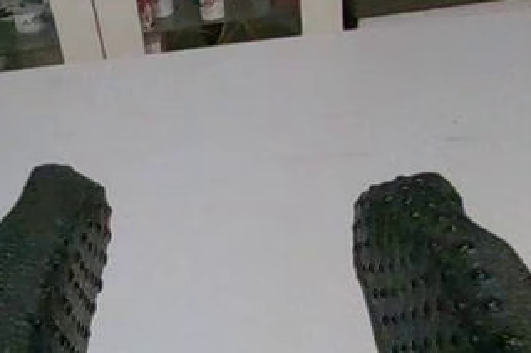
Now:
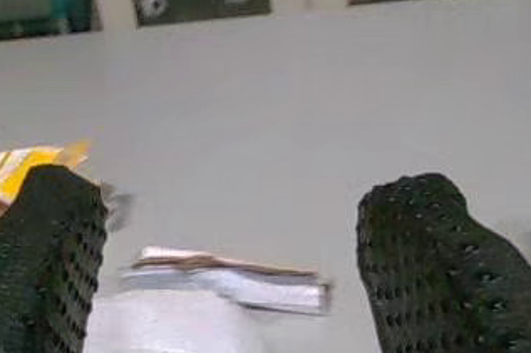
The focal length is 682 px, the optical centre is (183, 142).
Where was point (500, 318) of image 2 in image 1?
on the gripper
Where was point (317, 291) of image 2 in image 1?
out of view
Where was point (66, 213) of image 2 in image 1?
on the gripper
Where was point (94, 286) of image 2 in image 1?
on the gripper
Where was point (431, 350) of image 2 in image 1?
on the gripper
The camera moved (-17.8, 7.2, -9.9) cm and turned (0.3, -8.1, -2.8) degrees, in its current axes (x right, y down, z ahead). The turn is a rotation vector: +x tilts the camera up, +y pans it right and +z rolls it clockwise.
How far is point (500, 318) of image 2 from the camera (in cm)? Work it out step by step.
Match in image 1: it moves with the camera, so can't triangulate
Depth ≈ 6.7 cm
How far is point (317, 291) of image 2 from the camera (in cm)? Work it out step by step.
Match in image 1: out of view, so can't triangulate
Depth ≈ 31.2 cm
